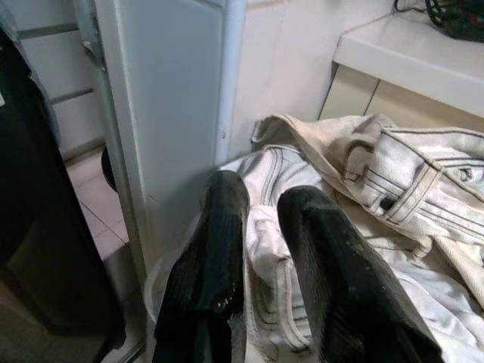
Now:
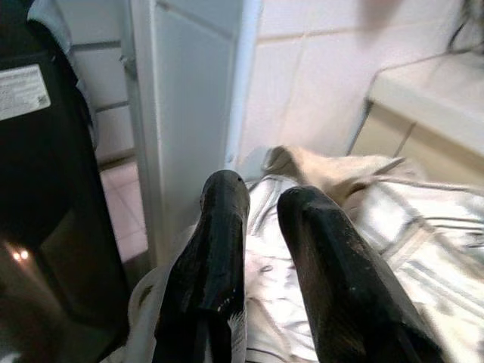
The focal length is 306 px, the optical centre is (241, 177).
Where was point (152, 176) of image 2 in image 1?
[128, 168]
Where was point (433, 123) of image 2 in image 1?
[395, 78]
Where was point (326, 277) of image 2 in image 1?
on the gripper
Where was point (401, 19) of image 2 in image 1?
out of view
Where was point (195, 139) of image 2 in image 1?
[179, 121]
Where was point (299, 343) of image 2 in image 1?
hidden
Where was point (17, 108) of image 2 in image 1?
out of view
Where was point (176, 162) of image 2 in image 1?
[157, 149]
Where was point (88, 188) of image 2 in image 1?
[56, 192]
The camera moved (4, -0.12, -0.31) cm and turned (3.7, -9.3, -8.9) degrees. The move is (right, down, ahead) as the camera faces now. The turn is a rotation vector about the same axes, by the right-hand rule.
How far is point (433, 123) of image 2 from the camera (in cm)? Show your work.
In image 1: (395, 78)
Lens distortion: small
With the camera's turn undone = (395, 78) rotated by (-3.7, 9.3, 8.9) degrees = (474, 121)
Disparity in x = 474 − 433 = 41 px
Pixels from centre = 474 − 241 = 233 px
Depth = (focal length × move right − pixels from centre × move ahead) ÷ disparity = (306 × 4 − 233 × (-0.31)) ÷ 41 = (1224 − (-72.23)) ÷ 41 = 1296.23 ÷ 41 = 31.6 cm
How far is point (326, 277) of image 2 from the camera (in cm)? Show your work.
In image 1: it moves with the camera, so can't triangulate
Depth ≈ 6.3 cm
